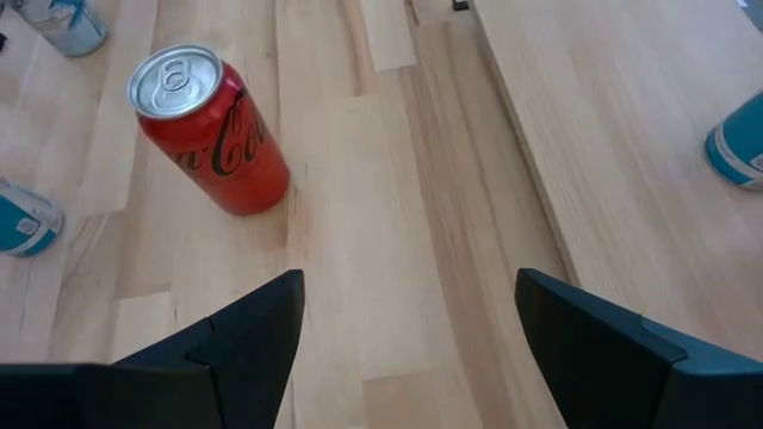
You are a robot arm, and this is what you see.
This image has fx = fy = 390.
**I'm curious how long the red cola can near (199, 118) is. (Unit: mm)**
126mm

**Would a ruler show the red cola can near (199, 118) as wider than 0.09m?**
No

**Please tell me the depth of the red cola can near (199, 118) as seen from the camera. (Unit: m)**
0.212m

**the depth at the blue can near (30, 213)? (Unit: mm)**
299mm

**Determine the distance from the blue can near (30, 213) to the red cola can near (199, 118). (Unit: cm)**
20.0cm

